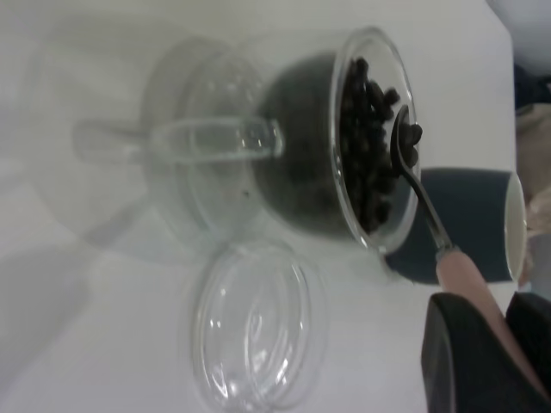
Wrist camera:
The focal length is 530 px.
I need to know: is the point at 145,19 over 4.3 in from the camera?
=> yes
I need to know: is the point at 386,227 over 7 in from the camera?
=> yes
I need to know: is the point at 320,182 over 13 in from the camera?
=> no
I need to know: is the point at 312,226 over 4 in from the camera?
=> yes
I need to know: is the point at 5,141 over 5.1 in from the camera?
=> yes
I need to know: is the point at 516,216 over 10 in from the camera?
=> yes
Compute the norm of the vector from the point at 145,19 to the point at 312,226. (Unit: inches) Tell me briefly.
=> As the crow flies, the point at 145,19 to the point at 312,226 is 4.2 in.
